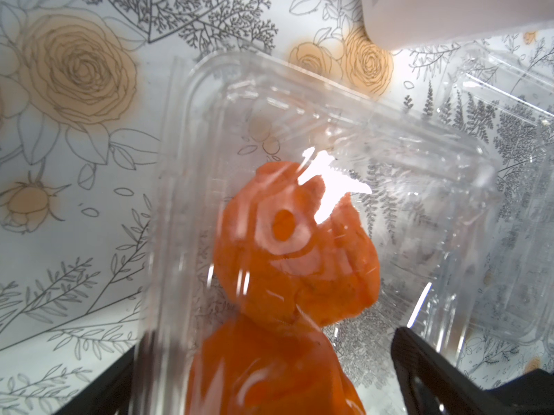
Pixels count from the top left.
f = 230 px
camera view, up or down, to get the fingers pointed at the container @ (255, 113) -> Up.
how far ahead along the gripper direction is the container @ (255, 113)
No need to be exact. -> Roughly 7 cm.
Looking at the gripper, is the container @ (255, 113) off to its left or its right? -> Left.
